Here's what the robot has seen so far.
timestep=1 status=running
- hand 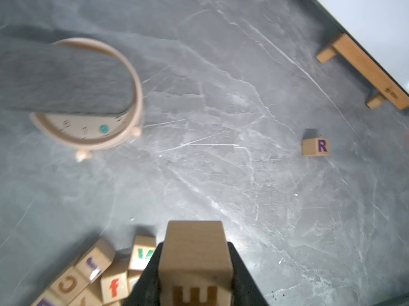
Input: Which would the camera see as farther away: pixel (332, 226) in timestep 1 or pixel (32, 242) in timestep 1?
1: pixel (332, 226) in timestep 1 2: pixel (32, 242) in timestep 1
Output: 1
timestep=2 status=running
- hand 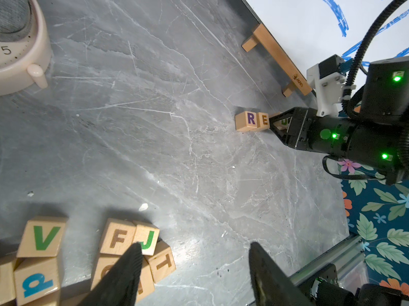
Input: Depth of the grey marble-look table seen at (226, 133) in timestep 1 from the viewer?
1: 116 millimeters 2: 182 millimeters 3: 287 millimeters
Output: 3
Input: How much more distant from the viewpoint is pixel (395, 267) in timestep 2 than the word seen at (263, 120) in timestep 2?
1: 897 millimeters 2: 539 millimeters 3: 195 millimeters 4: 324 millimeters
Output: 3
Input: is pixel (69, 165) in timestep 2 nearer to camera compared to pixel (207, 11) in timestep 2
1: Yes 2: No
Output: 1
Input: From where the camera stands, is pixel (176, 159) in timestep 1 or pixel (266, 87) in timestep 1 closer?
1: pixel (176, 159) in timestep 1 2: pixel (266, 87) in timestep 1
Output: 1
